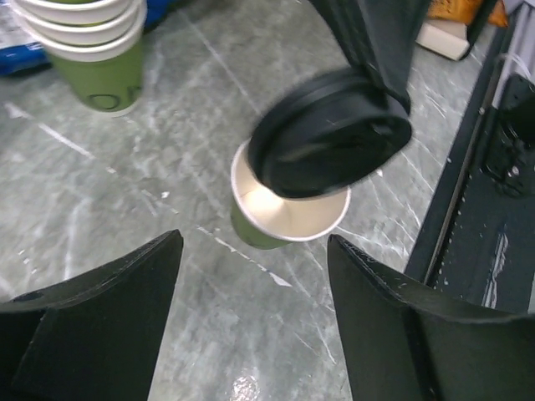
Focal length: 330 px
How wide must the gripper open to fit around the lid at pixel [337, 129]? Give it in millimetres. 69
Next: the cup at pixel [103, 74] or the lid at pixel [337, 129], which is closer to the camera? lid
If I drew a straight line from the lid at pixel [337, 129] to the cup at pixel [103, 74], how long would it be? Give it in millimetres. 219
